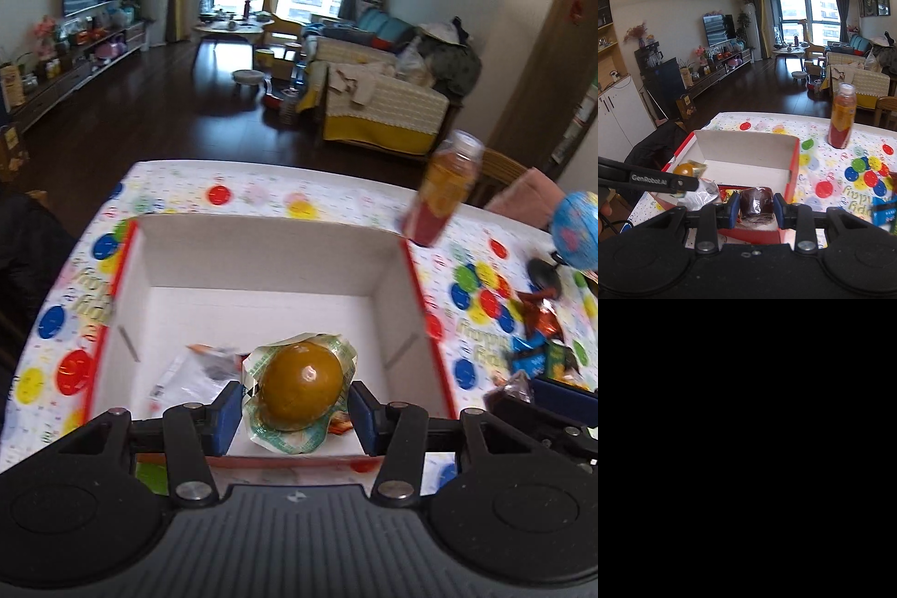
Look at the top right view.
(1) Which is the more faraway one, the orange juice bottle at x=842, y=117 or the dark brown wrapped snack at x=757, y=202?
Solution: The orange juice bottle is further.
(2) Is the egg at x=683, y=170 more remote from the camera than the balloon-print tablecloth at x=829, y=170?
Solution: nope
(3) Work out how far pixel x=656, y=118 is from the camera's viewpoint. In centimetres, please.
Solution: 224.4 centimetres or so.
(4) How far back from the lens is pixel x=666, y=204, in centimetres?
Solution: It's roughly 29.8 centimetres from the lens.
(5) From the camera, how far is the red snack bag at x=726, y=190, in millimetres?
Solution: I'd say 351 millimetres.
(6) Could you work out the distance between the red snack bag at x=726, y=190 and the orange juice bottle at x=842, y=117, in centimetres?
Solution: Somewhere around 33.3 centimetres.
